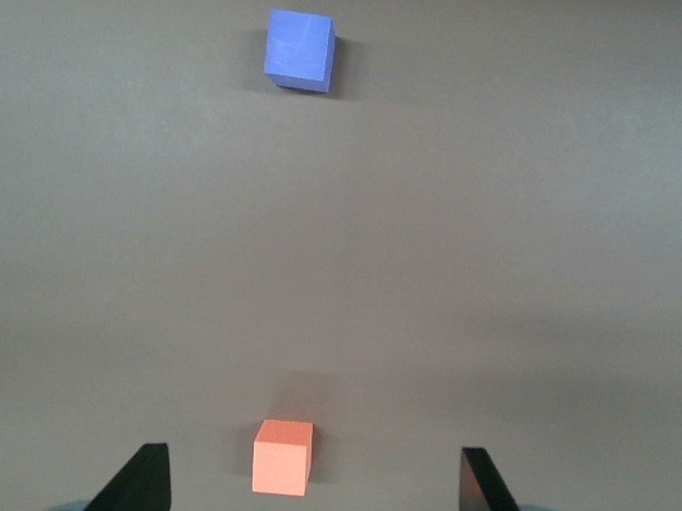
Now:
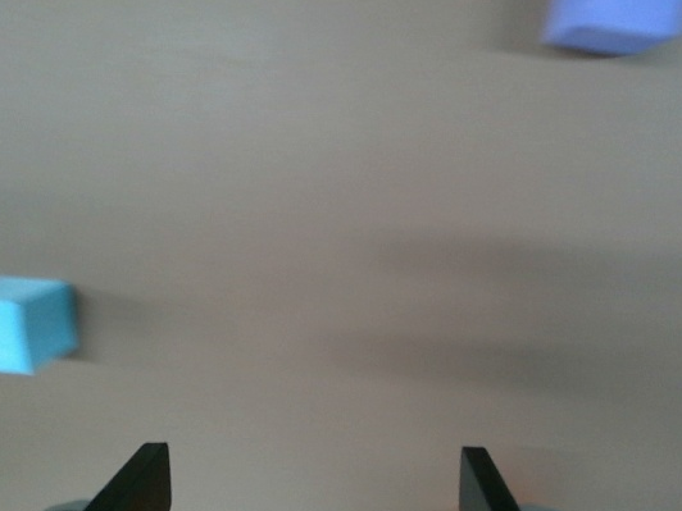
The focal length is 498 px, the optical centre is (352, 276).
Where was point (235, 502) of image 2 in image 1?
[82, 424]
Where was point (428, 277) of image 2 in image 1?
[208, 246]
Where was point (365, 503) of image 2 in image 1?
[179, 421]
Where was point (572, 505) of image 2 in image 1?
[328, 417]
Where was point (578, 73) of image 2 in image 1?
[293, 107]
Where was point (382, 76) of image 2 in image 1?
[167, 109]
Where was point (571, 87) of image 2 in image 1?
[289, 116]
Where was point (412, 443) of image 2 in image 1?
[208, 371]
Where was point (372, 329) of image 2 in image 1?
[173, 285]
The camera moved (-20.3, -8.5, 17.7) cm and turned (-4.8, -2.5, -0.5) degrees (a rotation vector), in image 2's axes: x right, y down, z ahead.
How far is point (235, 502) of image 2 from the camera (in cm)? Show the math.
Match in image 1: (82, 424)
Lens distortion: small
Corrected for the turn = (82, 424) rotated by (4.8, 2.5, 0.5) degrees = (114, 375)
Parallax in y = 375 - 502 = -127 px
Pixels from centre = 375 - 276 = 99 px
Depth = (focal length * move down - pixels from centre * move ahead) / parallax = (498 * (-8.5) - 99 * 17.7) / (-127) = (-4233 - 1752.3) / (-127) = -5985.3 / (-127) = 47.1 cm
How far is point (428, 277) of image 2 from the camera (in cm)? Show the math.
Match in image 1: (208, 246)
Lens distortion: small
Corrected for the turn = (208, 246) rotated by (4.8, 2.5, 0.5) degrees = (231, 203)
Parallax in x = 231 - 428 = -197 px
Pixels from centre = 231 - 352 = -121 px
Depth = (focal length * move right - pixels from centre * move ahead) / parallax = (498 * (-20.3) - (-121) * 17.7) / (-197) = (-10109.4 - (-2141.7)) / (-197) = -7967.7 / (-197) = 40.4 cm
